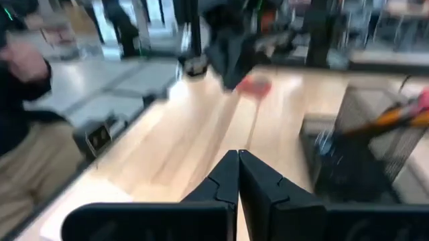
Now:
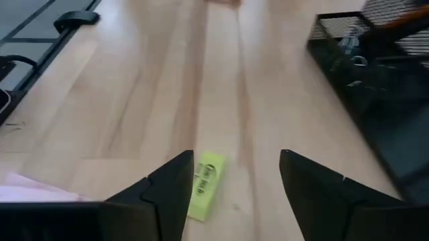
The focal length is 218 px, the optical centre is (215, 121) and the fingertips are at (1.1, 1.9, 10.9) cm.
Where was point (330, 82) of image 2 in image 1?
[307, 163]
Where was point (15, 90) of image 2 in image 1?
[113, 136]
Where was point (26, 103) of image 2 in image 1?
[115, 145]
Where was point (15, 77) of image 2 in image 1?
[114, 128]
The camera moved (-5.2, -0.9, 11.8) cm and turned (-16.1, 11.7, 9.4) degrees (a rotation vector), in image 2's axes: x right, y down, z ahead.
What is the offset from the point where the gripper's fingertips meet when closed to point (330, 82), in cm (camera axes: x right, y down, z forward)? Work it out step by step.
Match in image 1: (307, 163)
Lens distortion: small
With the camera's turn undone = (307, 163) rotated by (16.1, -11.7, -9.4) degrees = (258, 90)
Parallax in x = 258 - 330 = -72 px
Pixels from centre = 258 - 215 = 43 px
Depth = (focal length * move right - pixels from centre * move ahead) / parallax = (218 * (-5.2) - 43 * 11.8) / (-72) = (-1133.6 - 507.4) / (-72) = -1641 / (-72) = 22.8 cm
Right of the camera ≈ 12.2 cm
Down from the camera ≈ -4.1 cm
From the fingertips = (right, down, depth) - fingertips = (12.2, -4.1, 22.8) - (1.1, 1.9, 10.9) = (11.1, -6.0, 11.9) cm
Between the fingers? no
